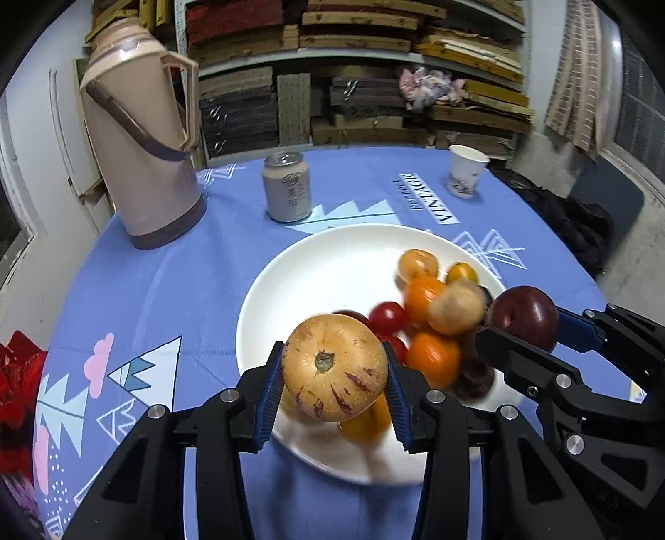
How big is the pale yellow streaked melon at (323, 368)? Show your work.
Real size ~ 4.3 cm
Edges: (281, 372), (387, 364)
Apparent size = sqrt((387 - 281)**2 + (372 - 364)**2) = 106 px
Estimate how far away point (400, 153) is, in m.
0.54
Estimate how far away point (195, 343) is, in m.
0.23
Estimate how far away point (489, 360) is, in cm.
9.8
